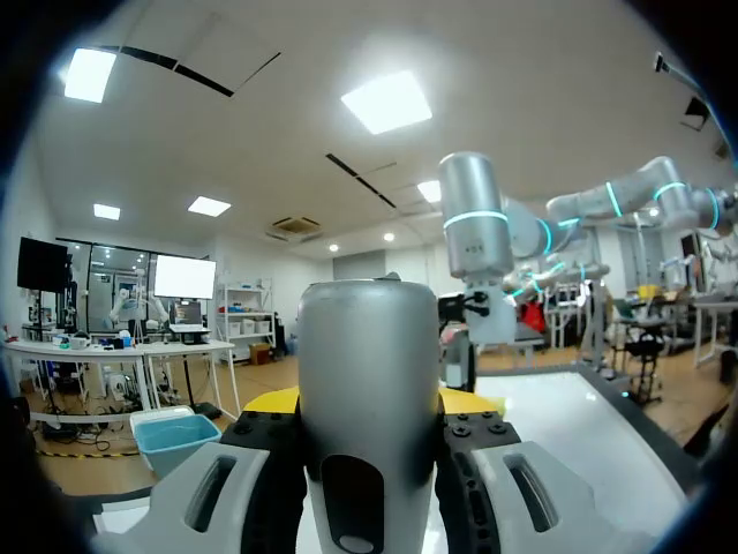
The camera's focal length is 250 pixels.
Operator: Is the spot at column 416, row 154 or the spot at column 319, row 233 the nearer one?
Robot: The spot at column 416, row 154.
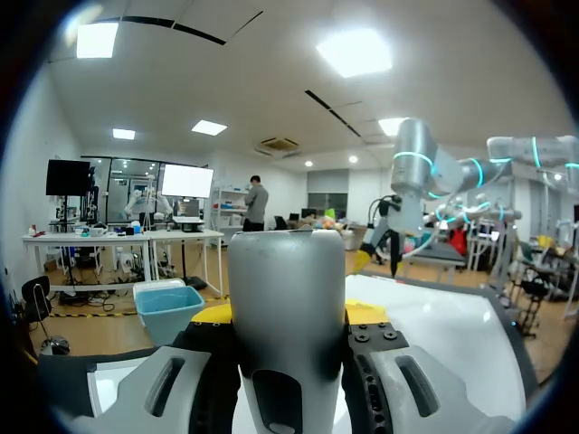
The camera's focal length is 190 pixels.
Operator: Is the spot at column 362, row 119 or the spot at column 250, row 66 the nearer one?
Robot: The spot at column 250, row 66.
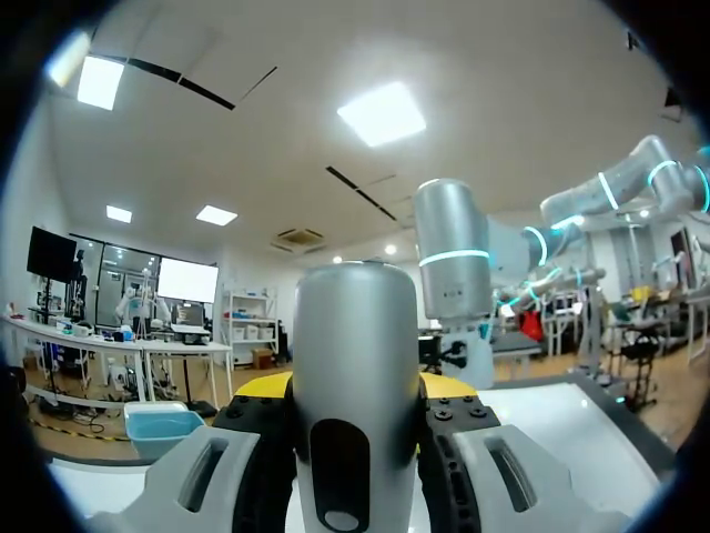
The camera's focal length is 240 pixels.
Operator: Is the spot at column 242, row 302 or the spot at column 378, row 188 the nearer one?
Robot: The spot at column 378, row 188.
